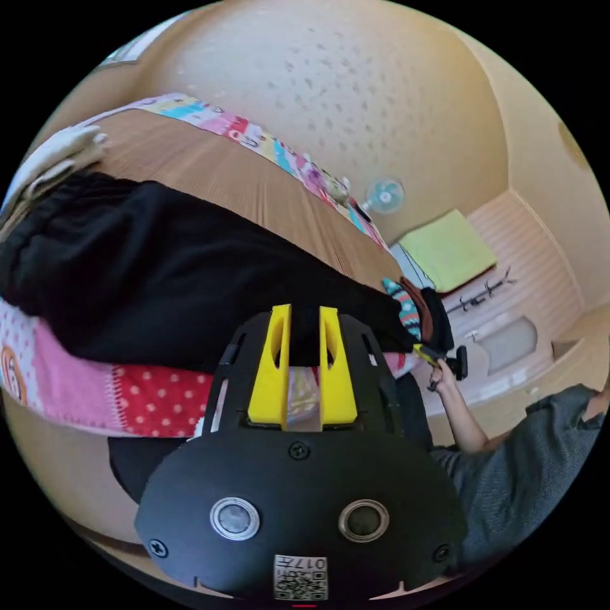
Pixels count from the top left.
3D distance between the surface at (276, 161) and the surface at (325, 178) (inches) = 18
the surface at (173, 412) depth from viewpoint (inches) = 6
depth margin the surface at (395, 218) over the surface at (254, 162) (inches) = 60
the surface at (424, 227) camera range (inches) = 88
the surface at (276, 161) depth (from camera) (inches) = 33
